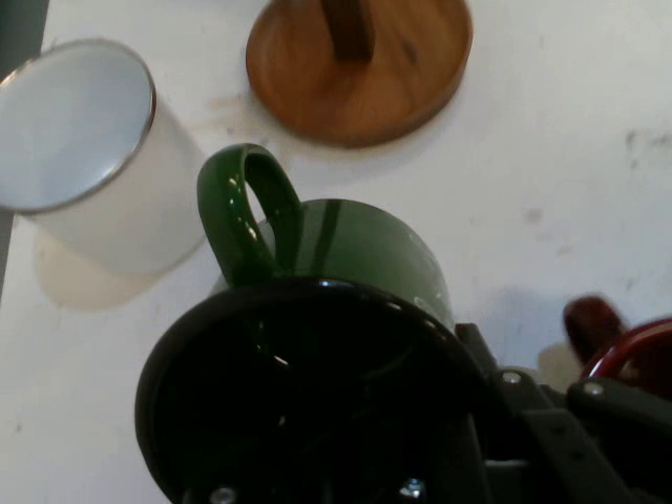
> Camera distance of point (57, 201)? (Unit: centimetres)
Around 31.3 cm.
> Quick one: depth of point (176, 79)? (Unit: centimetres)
Around 46.8 cm.
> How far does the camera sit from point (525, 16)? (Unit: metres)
Around 0.414 m.
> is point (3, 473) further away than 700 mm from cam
No.
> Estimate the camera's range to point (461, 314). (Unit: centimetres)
Around 34.2 cm.
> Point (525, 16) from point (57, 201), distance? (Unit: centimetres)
Around 30.5 cm.
